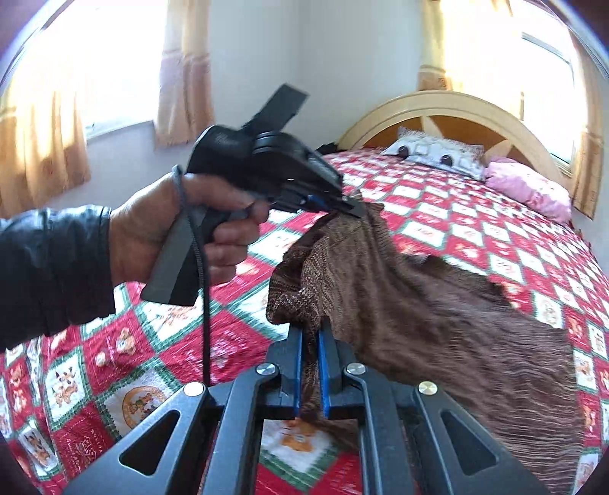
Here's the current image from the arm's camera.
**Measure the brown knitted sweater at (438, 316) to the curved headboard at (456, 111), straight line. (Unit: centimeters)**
Just about 157 centimeters.

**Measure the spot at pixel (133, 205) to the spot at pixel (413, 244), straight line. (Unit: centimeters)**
Just about 39 centimeters.

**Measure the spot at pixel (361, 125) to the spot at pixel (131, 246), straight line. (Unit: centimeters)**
Just about 181 centimeters.

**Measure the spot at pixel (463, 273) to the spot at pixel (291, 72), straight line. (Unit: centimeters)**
Just about 213 centimeters.

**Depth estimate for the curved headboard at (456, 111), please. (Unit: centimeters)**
Looks like 106 centimeters.

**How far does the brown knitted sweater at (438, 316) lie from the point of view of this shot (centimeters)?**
I'd estimate 22 centimeters.

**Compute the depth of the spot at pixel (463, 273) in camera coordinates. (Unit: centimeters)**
29 centimeters from the camera.

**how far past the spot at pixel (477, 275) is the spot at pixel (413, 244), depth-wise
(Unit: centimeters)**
My estimate is 9 centimeters.

